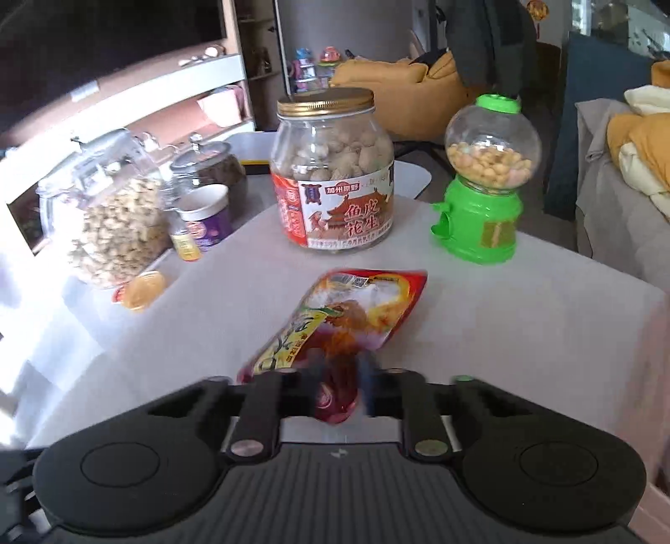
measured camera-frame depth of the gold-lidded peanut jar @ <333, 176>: 0.243 m
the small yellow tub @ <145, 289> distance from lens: 0.446 m
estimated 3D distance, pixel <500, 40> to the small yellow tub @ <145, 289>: 1.316 m
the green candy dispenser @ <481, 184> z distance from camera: 0.237 m
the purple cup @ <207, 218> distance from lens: 0.407 m
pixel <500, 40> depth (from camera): 0.764 m
